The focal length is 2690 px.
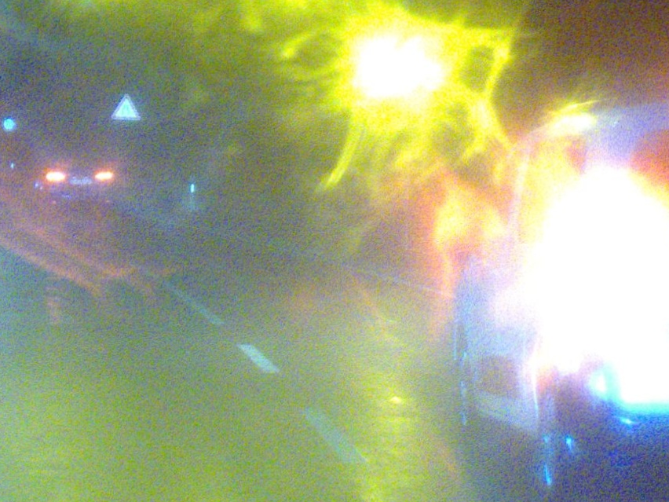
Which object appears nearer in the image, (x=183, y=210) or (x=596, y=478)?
(x=596, y=478)

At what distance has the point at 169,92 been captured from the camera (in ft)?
253

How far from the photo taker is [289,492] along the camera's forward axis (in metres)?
12.9

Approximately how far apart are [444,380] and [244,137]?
66495 millimetres

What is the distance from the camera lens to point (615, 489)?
436 inches

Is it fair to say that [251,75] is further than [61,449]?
Yes

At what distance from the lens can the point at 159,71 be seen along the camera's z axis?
253 feet

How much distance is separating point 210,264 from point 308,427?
202ft

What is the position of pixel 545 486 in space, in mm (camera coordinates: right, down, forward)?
(856, 953, 11013)

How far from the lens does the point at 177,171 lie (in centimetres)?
7734

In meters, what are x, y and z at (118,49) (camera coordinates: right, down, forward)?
(-6.19, -5.75, 77.03)

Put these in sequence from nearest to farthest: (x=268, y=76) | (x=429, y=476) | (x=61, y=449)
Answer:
(x=429, y=476) < (x=61, y=449) < (x=268, y=76)

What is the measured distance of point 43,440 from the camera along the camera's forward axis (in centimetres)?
1514

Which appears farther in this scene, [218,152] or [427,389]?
[218,152]

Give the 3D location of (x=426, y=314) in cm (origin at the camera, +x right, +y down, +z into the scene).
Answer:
(38, 26, 1106)

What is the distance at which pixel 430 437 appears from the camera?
11041mm

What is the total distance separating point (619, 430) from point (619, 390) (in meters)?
0.16

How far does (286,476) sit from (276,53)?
210 ft

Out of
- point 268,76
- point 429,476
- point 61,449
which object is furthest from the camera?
point 268,76

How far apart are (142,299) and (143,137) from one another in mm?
4630

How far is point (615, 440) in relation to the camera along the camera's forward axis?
11.0 m

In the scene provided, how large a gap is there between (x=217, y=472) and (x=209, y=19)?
6414cm

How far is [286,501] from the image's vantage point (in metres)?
12.4
